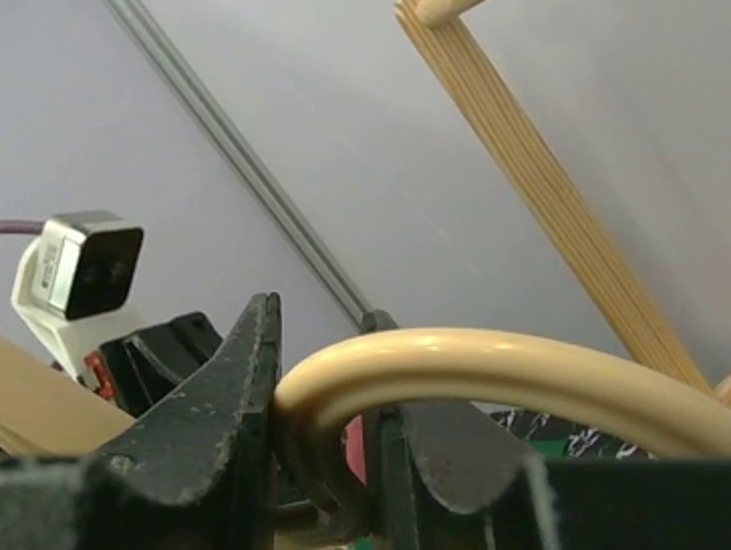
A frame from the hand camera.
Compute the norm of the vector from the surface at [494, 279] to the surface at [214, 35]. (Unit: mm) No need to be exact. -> 484 mm.
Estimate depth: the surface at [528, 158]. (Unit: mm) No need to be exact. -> 731 mm.
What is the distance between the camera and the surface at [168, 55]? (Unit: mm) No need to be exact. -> 1062 mm.
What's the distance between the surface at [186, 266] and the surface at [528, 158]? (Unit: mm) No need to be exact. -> 519 mm.
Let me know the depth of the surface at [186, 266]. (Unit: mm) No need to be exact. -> 1056 mm.
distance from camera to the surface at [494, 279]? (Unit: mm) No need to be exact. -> 1029 mm.
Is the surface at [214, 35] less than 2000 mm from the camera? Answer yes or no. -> Yes.
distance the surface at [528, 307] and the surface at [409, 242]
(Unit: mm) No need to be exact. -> 177 mm.
